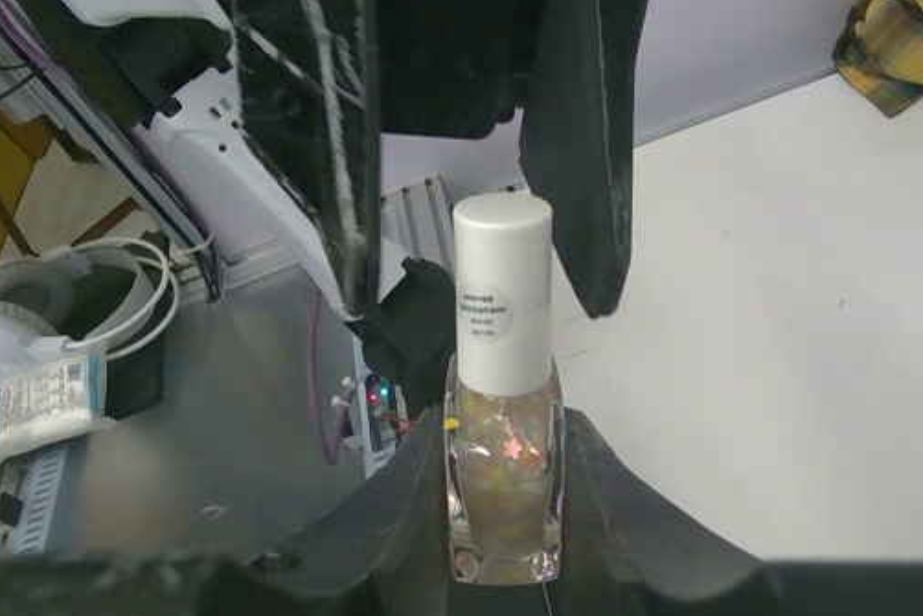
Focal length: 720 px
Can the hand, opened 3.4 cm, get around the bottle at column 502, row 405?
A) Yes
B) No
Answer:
A
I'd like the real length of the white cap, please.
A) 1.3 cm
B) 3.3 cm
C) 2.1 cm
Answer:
B
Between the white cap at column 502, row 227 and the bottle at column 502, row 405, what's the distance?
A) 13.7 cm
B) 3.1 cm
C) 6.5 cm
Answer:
B
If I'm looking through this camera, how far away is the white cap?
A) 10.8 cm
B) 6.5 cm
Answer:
A
